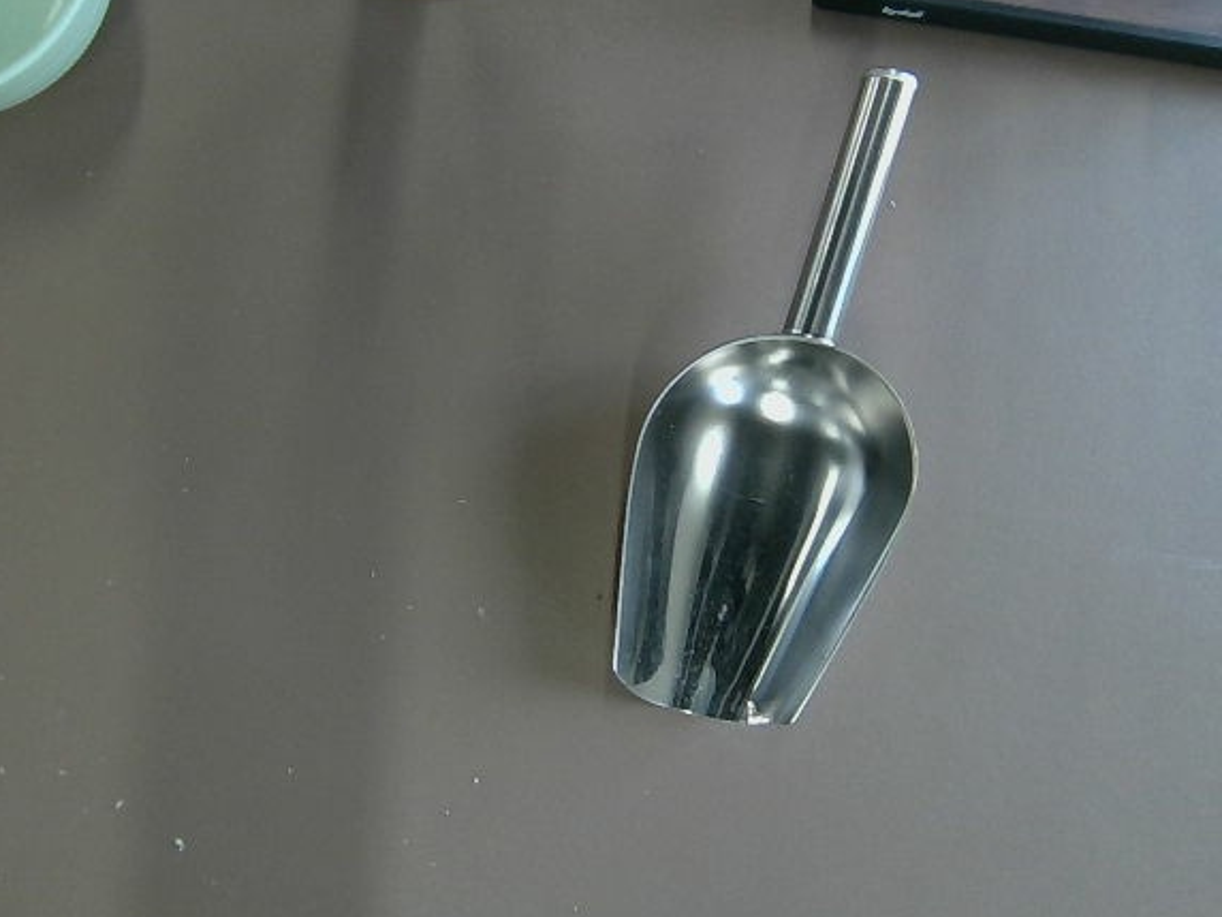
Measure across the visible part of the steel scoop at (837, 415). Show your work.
Real span ≈ 8.0 cm
Edges: (709, 352), (916, 455)
Span in pixels = √((916 − 709)² + (455 − 352)²) = 231 px
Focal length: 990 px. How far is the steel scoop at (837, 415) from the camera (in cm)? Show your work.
Distance = focal length × real span ÷ span in pixels = 990 × 8.0 ÷ 231 = 34.3 cm
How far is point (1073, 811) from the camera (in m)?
0.38
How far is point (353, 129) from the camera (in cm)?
38.3
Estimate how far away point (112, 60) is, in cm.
38.1
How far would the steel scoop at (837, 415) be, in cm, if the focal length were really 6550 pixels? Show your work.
Distance = focal length × real span ÷ span in pixels = 6550 × 8.0 ÷ 231 = 226.8 cm
